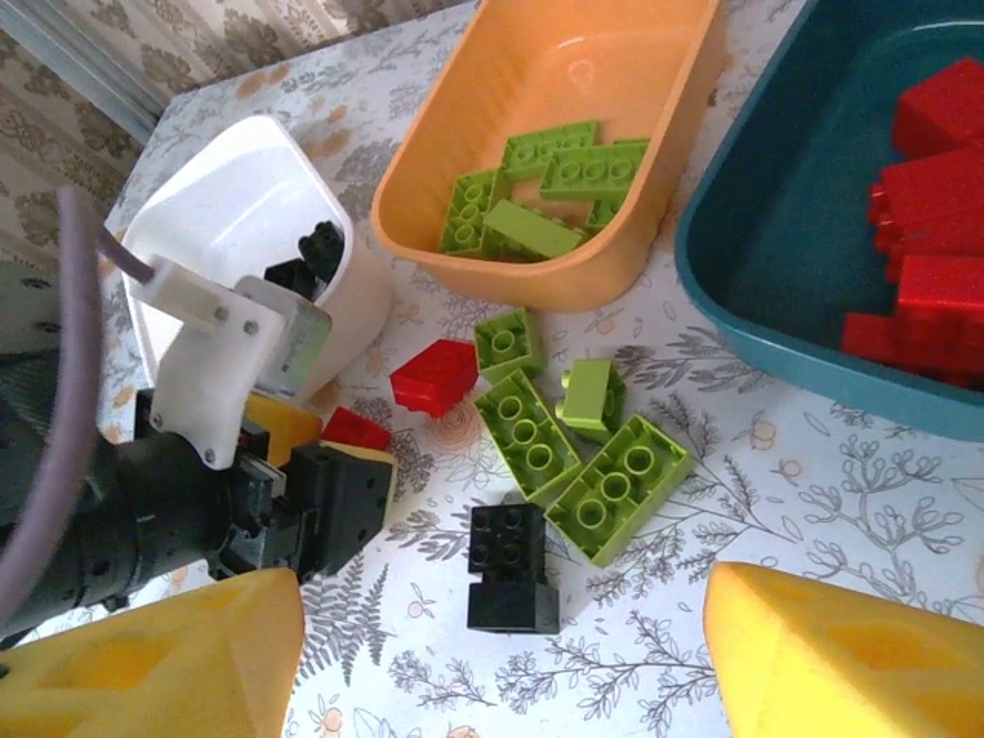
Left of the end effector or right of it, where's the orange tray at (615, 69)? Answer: right
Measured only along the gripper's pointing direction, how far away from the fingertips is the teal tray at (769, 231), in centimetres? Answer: around 23.5 centimetres
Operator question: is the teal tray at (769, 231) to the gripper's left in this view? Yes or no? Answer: no
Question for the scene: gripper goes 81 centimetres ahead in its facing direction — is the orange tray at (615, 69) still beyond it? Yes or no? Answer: no
